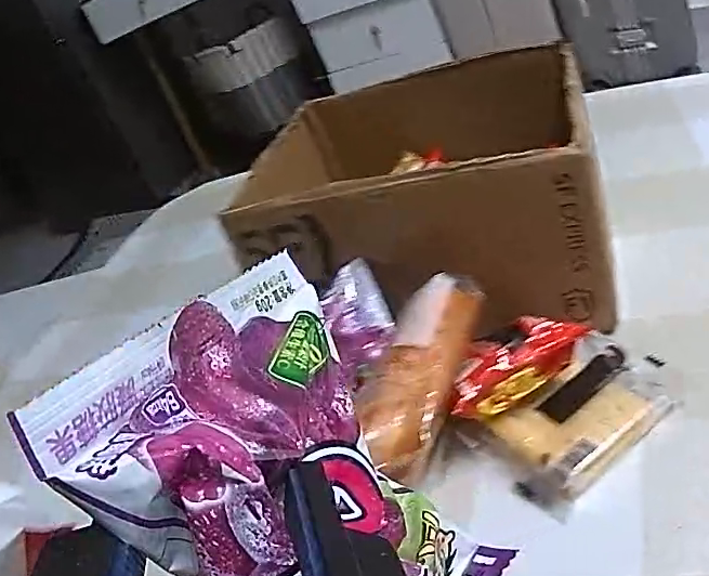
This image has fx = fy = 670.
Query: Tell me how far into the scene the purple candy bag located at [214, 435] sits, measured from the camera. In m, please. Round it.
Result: 0.13 m
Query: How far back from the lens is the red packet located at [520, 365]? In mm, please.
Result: 302 mm
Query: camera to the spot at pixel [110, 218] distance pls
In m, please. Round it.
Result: 2.44 m
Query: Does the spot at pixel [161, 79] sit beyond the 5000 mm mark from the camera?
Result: no
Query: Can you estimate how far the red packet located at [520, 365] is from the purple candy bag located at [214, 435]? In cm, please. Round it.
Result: 20 cm
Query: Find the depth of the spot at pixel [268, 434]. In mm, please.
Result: 142 mm
